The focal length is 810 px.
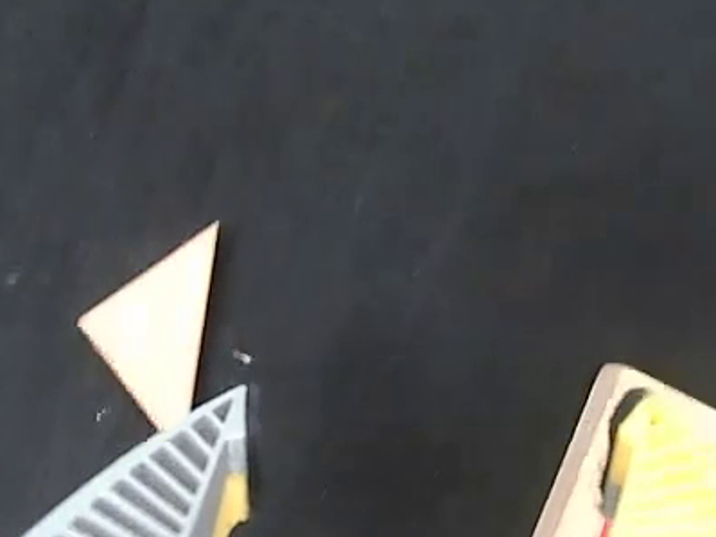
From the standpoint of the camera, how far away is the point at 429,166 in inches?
7.38

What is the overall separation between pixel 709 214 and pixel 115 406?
5.72 inches

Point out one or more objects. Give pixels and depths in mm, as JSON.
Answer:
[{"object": "pale triangle", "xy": [162, 325], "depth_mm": 167}]

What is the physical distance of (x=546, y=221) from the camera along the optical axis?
193mm

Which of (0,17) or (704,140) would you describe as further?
(704,140)

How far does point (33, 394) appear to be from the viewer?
162mm

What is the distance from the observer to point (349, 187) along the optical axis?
182mm

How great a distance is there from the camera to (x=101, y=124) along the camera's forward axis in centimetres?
17.1

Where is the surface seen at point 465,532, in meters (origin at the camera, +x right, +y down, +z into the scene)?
(0.024, 0.058, 0.181)

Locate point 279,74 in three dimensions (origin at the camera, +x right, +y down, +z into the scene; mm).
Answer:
(-18, -43, 181)

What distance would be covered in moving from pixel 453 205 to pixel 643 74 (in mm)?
59

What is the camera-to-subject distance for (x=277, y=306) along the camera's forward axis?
176 mm

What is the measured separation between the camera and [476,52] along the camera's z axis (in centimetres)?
19.3

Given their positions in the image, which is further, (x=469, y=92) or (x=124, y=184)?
(x=469, y=92)

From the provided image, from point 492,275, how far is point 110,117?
9.1 centimetres

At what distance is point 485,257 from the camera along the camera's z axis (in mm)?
188

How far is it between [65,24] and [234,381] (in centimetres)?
8.4
